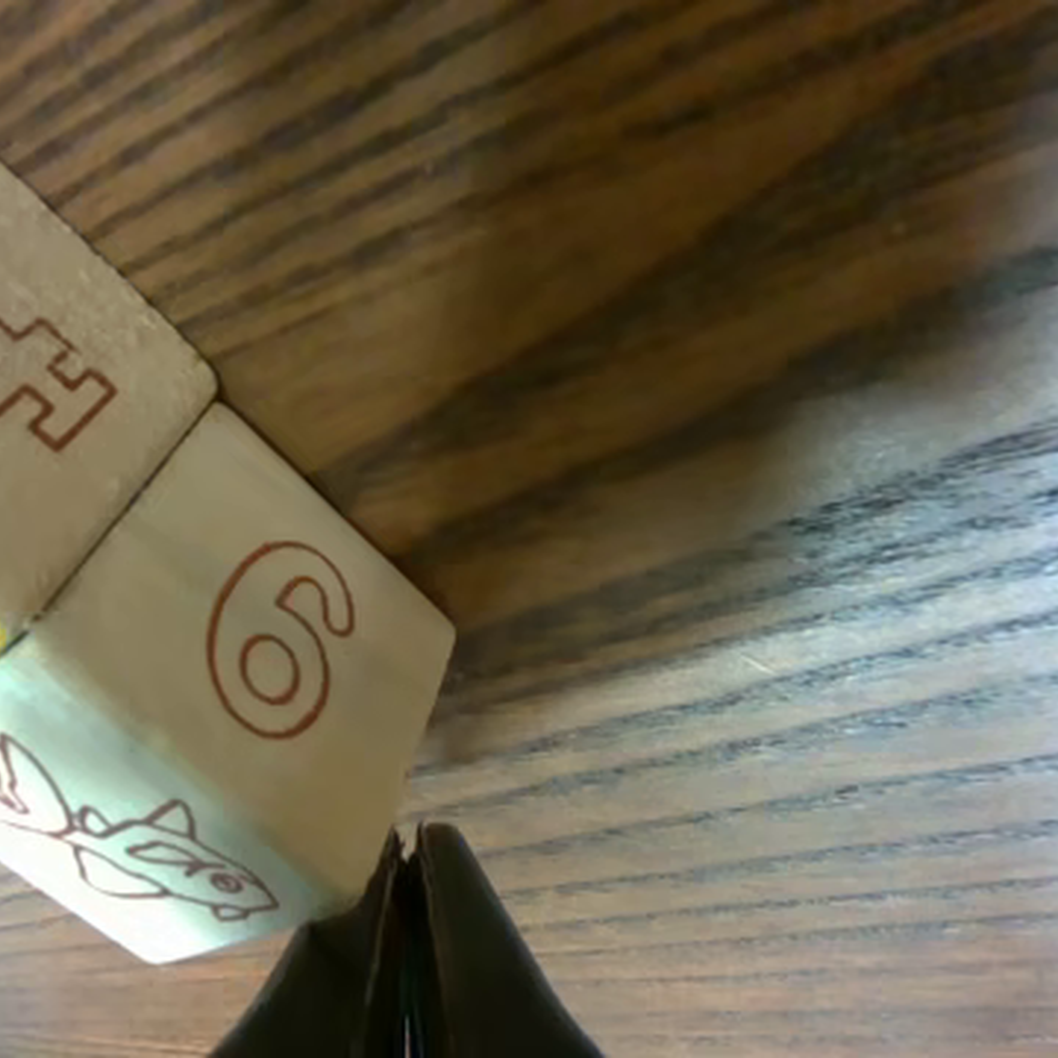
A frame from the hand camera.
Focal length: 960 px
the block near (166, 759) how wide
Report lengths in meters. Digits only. 0.039
